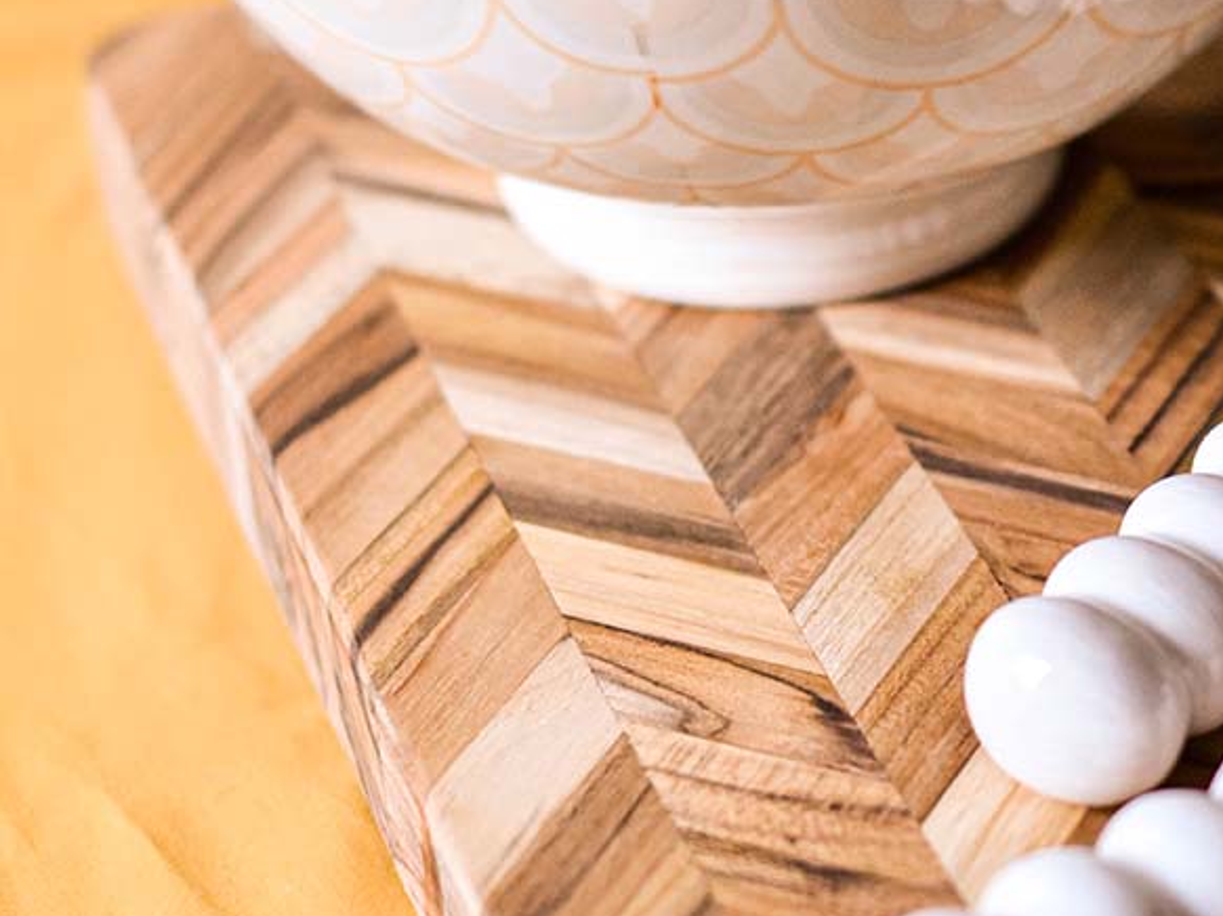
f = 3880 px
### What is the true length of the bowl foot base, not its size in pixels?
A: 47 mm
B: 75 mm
B

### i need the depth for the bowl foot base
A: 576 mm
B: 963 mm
A

